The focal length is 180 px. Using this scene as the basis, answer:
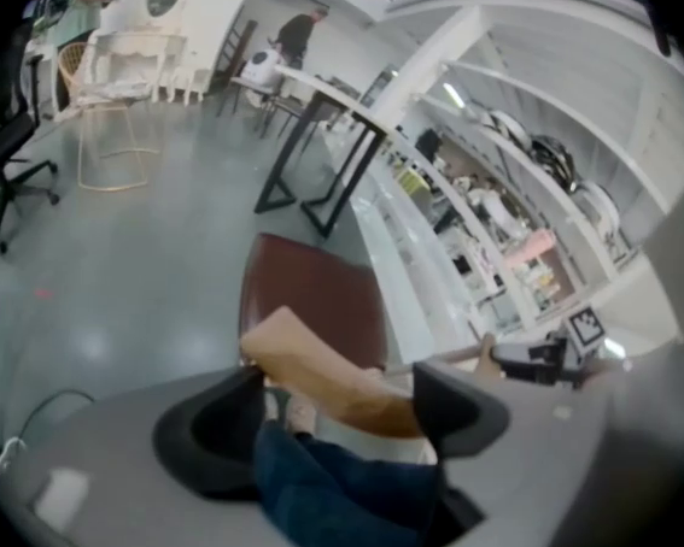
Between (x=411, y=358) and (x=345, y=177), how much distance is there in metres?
1.839

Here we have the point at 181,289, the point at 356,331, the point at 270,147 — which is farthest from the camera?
the point at 270,147

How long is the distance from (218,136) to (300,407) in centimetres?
197.6

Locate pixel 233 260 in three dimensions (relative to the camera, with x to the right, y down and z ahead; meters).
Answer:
(-0.495, -0.059, 0.756)

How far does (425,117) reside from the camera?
15.030 feet

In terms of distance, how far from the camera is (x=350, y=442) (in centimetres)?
61.9

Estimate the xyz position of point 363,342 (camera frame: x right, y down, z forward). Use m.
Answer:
(0.052, 0.166, 0.417)

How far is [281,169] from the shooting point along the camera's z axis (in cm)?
80.6

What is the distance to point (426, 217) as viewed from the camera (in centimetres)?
212.0

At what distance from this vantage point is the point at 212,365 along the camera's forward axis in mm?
514

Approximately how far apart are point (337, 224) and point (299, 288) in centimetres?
104.3

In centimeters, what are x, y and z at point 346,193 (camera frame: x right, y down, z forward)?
(2.7, -43.7, 94.1)

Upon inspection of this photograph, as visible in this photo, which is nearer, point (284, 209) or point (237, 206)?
point (237, 206)

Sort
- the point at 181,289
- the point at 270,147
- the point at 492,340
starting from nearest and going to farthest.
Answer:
the point at 492,340
the point at 181,289
the point at 270,147

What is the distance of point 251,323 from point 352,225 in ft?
4.259

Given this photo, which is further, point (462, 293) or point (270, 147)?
point (270, 147)

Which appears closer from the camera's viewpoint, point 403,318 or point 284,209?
point 284,209

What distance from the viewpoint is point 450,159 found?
5.398 meters

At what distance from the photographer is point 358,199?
1836mm

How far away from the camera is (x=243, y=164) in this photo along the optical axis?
44.54 inches

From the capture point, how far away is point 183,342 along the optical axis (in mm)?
492

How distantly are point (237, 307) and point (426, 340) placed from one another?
139.4 cm

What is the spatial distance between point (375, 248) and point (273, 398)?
138.2 centimetres
